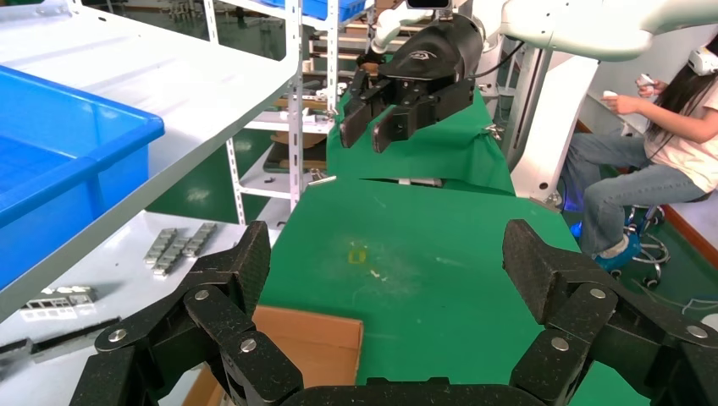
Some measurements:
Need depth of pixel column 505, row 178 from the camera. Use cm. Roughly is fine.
approximately 133 centimeters
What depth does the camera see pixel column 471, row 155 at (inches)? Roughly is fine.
approximately 54 inches
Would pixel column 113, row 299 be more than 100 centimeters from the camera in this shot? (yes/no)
no
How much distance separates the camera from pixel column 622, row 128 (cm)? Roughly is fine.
approximately 292 centimeters
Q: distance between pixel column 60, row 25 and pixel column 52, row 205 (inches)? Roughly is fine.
approximately 23 inches
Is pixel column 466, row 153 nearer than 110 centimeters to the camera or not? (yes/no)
no
